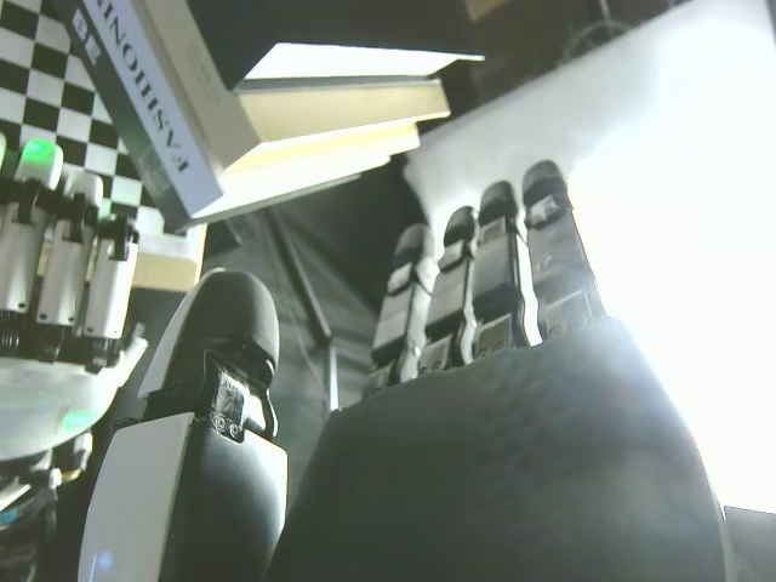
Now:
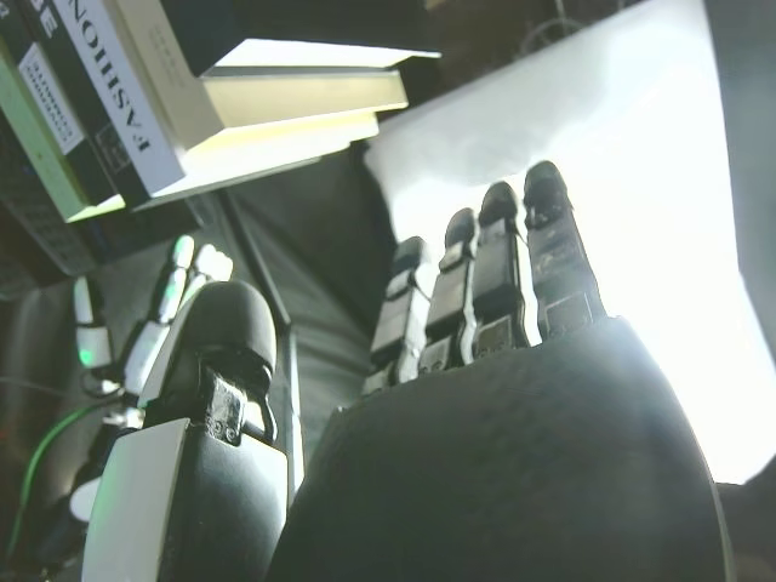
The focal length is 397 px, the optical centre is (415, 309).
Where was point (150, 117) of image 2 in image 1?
[189, 136]
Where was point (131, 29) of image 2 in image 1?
[169, 49]
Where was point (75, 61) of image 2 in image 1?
[117, 85]
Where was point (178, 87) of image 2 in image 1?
[215, 104]
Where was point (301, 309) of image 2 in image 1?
[342, 322]
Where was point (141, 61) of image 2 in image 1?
[178, 80]
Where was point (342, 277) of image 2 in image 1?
[383, 291]
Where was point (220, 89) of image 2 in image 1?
[255, 103]
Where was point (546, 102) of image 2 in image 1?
[591, 106]
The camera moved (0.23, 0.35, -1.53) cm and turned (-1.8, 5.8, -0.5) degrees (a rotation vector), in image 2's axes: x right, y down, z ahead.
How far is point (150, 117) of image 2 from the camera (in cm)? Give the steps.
In image 1: (189, 136)
Lens distortion: small
Without the rotation = (189, 136) rotated by (1.8, -5.8, 0.5) degrees = (130, 106)
Shift in x = 130 - 150 = -20 px
Pixels from centre = 130 - 415 = -285 px
Depth = (focal length * move right - pixels from centre * move ahead) / shift = (397 * 0.23 - (-285) * (-1.53)) / (-20) = (91.31 - 436.05) / (-20) = -344.74 / (-20) = 17.2 cm
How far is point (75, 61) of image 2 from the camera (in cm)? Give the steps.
In image 1: (117, 85)
Lens distortion: too large to triangulate
Depth: about 18.5 cm
